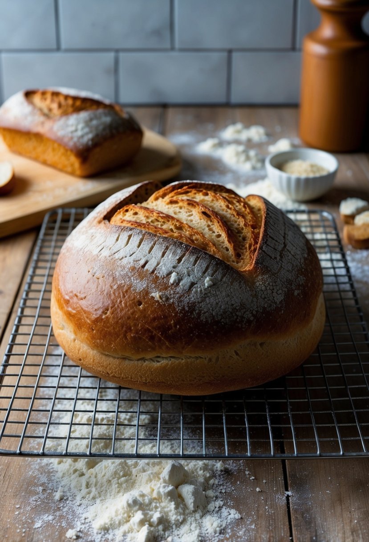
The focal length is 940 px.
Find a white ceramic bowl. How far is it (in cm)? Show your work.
Location: (301, 182)
Edge pixels: (266, 172), (335, 175)
Span in the image = sqrt((335 - 266)^2 + (175 - 172)^2) = 69 px
Actual span ≈ 8.4 cm
Depth = focal length * actual span / span in the image = 940 * 8.4 / 69 = 114.4 cm
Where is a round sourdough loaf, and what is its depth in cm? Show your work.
Location: (187, 291)
Edge pixels: (53, 287), (321, 293)
Span in the image = sqrt((321 - 53)^2 + (293 - 287)^2) = 268 px
Actual span ≈ 23.6 cm
Depth = focal length * actual span / span in the image = 940 * 23.6 / 268 = 82.8 cm
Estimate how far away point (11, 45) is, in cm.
145.9
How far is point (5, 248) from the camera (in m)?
1.087
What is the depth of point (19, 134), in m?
1.215
